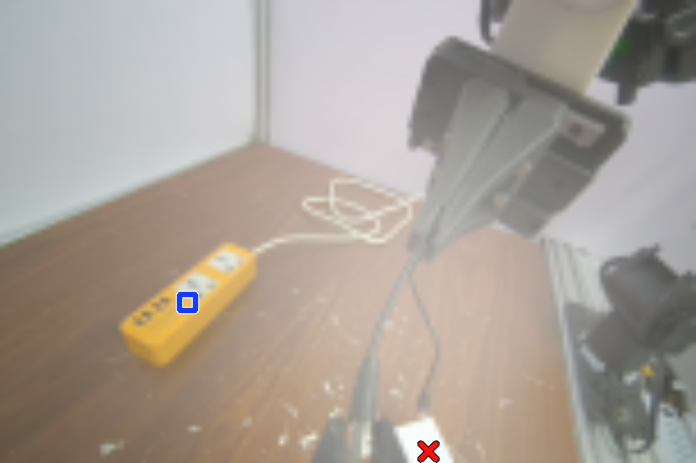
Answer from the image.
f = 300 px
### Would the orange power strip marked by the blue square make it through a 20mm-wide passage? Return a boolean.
false

